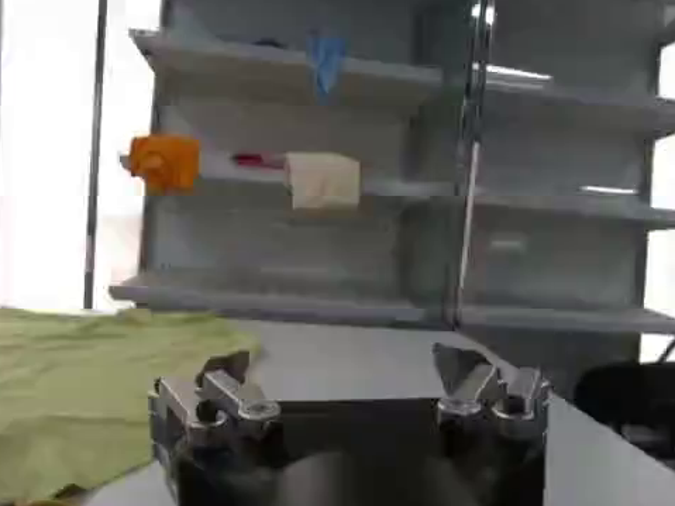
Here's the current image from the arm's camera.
Query: What's the camera's distance to point x=75, y=51 in metres? Round it.
Result: 1.8 meters.
Query: How far back from the lens is point x=104, y=482 in metres? Round it.
Result: 0.3 meters.
Query: Verify: point x=290, y=212 has smaller depth from the camera than point x=400, y=72. Yes or no?
Result: No.
Query: Say the depth of point x=333, y=165. In metres, please. Round it.
Result: 1.3 meters.
Query: For point x=214, y=298 and point x=192, y=362, which is farther from the camera?
Result: Point x=214, y=298.
